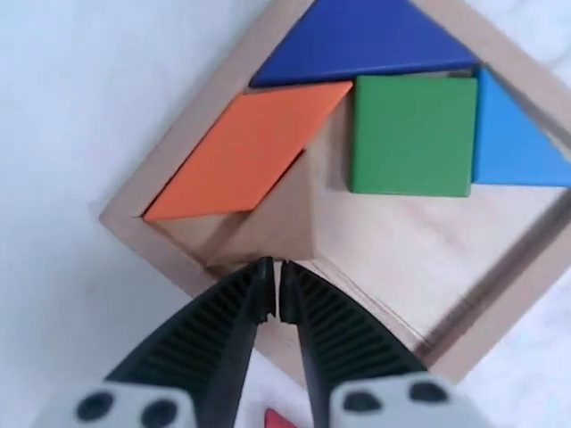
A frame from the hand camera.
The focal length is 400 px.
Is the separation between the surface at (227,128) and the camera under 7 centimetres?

no

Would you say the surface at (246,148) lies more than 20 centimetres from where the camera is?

no

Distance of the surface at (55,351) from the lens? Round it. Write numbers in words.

fourteen centimetres

